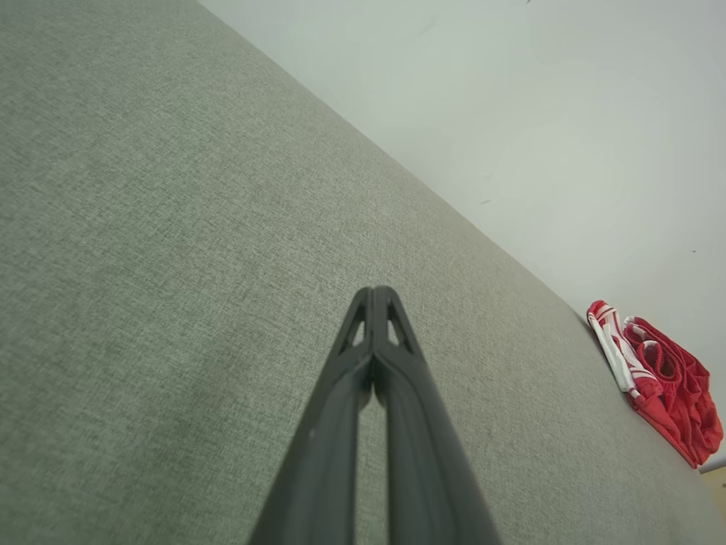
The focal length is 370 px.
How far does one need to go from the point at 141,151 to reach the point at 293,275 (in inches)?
3.67

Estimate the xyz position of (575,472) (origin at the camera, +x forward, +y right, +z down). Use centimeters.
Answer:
(25.3, 14.7, 13.9)

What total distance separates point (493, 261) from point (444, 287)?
0.473 ft

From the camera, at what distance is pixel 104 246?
0.14m

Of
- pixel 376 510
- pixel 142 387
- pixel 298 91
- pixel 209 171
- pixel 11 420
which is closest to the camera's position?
pixel 11 420

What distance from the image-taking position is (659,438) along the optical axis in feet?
1.35

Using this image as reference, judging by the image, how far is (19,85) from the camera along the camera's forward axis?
0.15 meters

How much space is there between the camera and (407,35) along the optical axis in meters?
0.47

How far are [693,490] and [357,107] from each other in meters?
0.63

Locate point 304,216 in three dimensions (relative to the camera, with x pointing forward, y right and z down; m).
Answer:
(0.218, -0.035, -0.033)

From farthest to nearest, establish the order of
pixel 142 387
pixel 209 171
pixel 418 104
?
pixel 418 104
pixel 209 171
pixel 142 387

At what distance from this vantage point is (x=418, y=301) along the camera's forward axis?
24.1 centimetres

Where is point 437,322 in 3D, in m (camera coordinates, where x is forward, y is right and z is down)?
(0.242, 0.048, 0.032)

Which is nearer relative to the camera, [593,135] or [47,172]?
[47,172]

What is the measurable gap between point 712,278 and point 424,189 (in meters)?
0.64

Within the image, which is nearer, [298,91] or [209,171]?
[209,171]

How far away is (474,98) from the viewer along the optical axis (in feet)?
1.66

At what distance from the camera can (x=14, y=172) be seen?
0.431 feet

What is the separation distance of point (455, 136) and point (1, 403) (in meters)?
0.55

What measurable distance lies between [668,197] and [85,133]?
0.74m

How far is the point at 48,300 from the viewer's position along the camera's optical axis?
11.9 cm

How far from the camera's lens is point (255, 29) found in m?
0.47
